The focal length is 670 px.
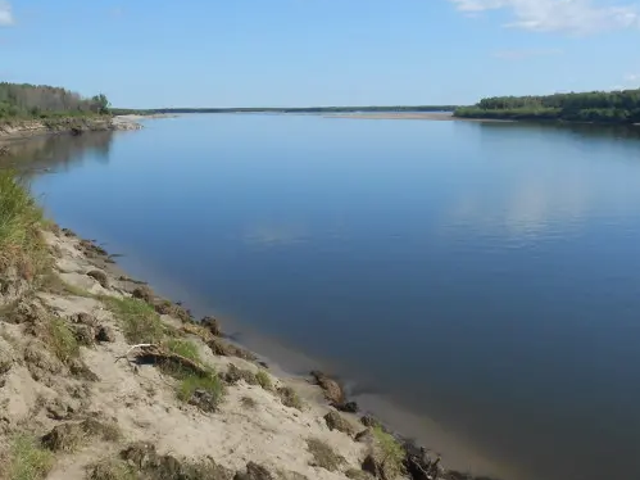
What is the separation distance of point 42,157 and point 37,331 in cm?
5787

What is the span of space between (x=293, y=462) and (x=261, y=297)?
924cm

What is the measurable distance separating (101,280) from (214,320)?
7.83 ft

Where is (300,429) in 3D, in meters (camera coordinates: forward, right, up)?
(8.29, -0.23, -2.31)

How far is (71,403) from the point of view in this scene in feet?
22.6

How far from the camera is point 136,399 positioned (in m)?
7.44

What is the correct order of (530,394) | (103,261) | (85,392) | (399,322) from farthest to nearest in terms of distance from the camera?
(103,261) > (399,322) > (530,394) > (85,392)

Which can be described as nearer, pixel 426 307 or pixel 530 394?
pixel 530 394

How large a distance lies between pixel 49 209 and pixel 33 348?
2478 centimetres

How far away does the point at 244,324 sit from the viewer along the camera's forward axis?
572 inches

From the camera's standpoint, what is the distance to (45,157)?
60744 millimetres

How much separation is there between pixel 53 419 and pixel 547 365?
856 centimetres

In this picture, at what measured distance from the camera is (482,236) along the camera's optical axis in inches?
879

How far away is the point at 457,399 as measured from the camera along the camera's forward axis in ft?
35.4

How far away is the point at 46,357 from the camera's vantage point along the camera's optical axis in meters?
7.22

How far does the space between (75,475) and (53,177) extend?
138 ft

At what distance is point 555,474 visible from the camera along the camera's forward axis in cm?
883

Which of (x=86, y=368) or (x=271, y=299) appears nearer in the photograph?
(x=86, y=368)

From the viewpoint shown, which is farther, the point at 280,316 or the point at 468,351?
the point at 280,316

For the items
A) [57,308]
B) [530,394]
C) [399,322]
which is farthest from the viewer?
[399,322]

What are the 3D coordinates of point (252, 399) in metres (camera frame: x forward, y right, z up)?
(8.59, -0.85, -2.02)

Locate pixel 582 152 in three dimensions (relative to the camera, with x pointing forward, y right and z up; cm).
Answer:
(5526, 2211, 737)

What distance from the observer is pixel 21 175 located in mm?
11639
